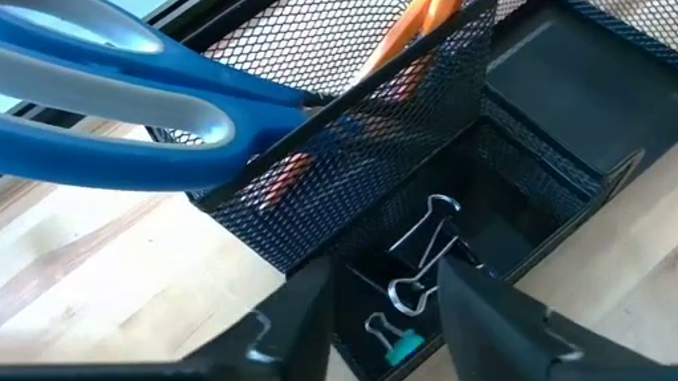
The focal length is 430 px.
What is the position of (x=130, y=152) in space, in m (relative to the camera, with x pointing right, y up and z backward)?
(-0.041, 0.008, -0.087)

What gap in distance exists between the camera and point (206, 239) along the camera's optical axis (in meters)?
0.230

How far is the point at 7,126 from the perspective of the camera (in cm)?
7.3

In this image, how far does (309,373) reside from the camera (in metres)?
0.071

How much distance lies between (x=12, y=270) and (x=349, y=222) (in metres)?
0.208

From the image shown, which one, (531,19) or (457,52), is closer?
(457,52)

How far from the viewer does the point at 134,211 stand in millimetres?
250

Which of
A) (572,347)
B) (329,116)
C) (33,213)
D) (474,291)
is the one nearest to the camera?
(572,347)

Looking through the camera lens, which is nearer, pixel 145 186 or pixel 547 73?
pixel 145 186

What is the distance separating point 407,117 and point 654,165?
0.134 m

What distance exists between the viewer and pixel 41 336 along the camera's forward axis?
0.223 meters

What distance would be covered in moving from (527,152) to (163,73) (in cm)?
13.5

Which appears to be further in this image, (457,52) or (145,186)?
(457,52)

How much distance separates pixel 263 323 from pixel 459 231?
0.140 metres

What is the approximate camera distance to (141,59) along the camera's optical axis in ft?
0.357

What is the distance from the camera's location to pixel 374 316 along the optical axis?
7.38 inches

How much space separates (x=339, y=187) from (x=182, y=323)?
119mm

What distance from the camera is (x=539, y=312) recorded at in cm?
7.3

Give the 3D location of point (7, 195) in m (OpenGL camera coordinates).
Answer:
(-0.209, -0.004, -0.276)

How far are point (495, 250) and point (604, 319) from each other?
51 millimetres

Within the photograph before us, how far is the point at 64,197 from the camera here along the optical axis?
0.875 ft

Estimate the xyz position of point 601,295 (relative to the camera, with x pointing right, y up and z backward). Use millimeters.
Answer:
(110, -44, -174)

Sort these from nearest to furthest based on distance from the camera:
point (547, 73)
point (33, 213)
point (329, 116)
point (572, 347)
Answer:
point (572, 347), point (329, 116), point (547, 73), point (33, 213)
